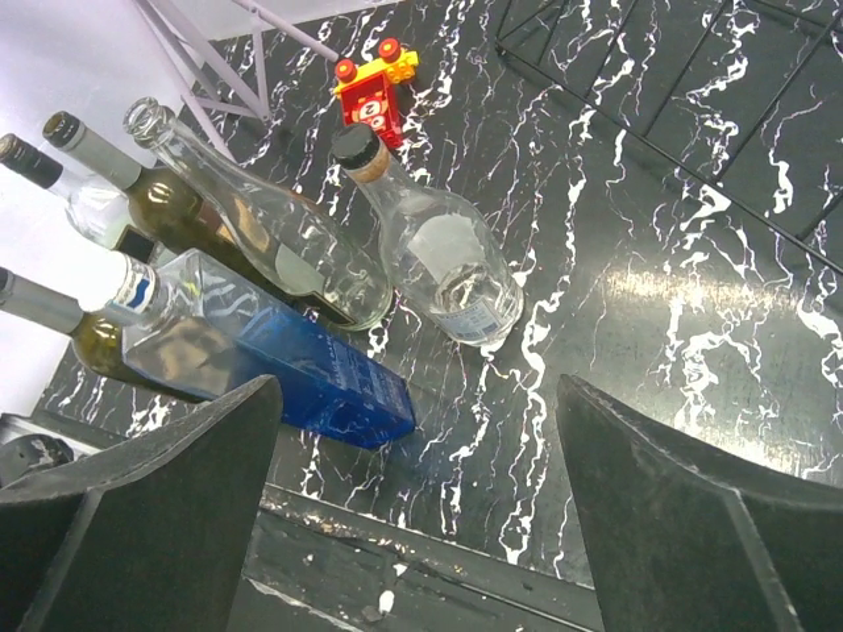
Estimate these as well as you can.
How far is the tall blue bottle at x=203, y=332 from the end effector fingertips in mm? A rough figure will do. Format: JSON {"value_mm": 172}
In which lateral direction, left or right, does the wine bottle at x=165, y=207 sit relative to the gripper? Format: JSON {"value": "left"}
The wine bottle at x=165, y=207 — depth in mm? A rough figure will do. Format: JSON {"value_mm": 463}
